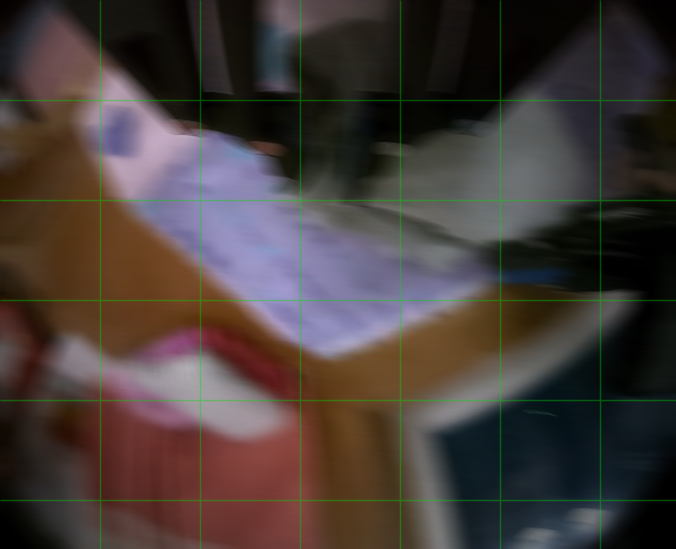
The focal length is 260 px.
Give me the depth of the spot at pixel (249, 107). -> About 6.0 cm.
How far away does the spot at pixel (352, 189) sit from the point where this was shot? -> 10.5 cm or so.
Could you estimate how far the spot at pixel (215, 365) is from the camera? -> It's roughly 24.9 cm from the lens.
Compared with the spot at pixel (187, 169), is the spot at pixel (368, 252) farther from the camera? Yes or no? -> yes
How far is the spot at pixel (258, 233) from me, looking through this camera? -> I'd estimate 19.3 cm.
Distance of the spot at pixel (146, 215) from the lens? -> Somewhere near 16.1 cm.
